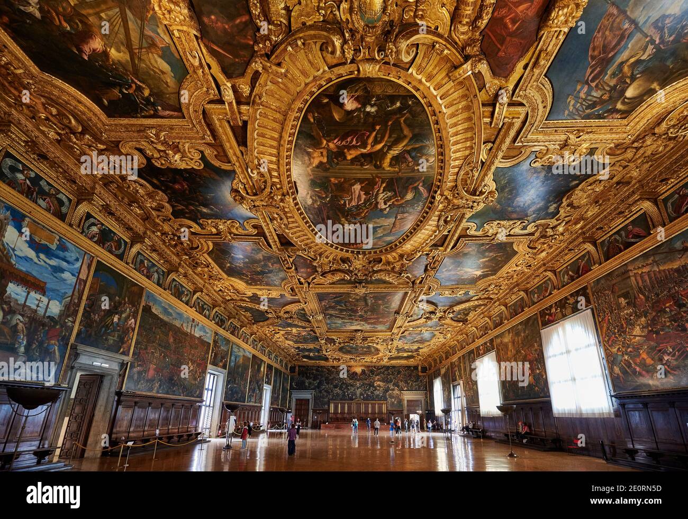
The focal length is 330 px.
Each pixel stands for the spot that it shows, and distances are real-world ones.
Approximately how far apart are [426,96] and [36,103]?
8.23 metres

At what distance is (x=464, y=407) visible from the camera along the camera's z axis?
26031 millimetres

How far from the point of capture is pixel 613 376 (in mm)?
10586

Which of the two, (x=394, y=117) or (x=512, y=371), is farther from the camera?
(x=512, y=371)

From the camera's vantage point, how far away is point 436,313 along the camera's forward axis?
20453 millimetres

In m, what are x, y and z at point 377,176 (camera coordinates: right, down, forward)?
(0.90, -2.24, 9.06)

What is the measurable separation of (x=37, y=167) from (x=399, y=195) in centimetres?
920

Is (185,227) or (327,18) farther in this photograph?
(185,227)

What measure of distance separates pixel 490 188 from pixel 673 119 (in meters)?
3.97

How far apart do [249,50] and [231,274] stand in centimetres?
1062

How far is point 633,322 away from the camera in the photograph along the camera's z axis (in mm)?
9820

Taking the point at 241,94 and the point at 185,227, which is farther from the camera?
the point at 185,227

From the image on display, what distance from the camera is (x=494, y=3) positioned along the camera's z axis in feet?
17.5

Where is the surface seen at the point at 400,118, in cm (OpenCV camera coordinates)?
(126, -312, 739)

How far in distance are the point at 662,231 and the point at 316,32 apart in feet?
33.3

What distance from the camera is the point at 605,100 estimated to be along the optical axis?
705 cm

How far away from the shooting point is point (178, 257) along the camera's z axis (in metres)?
13.5

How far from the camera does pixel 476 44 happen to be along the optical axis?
5.91 metres

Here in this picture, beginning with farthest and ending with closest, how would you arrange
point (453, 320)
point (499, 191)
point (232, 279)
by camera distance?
point (453, 320) → point (232, 279) → point (499, 191)

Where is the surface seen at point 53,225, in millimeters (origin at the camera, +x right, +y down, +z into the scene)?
(-7313, -853, 8406)

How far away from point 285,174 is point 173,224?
506 cm

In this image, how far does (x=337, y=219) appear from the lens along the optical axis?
35.4 ft
